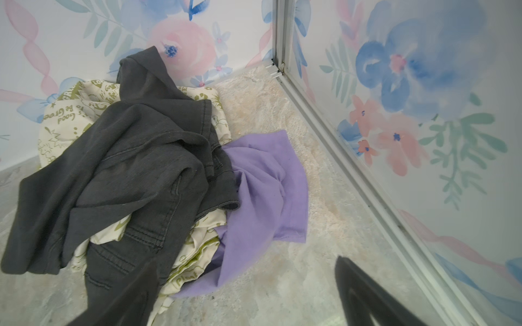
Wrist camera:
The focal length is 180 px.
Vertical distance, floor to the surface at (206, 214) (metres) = 0.08
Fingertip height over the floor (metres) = 0.20
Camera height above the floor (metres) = 0.31
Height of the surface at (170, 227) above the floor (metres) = 0.09
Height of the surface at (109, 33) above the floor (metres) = 0.15
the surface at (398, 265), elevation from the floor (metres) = 0.00
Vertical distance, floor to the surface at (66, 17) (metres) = 0.18
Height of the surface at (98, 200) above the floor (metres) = 0.12
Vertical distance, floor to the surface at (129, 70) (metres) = 0.13
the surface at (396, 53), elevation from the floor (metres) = 0.14
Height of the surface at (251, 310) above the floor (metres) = 0.00
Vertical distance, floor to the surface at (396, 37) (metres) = 0.15
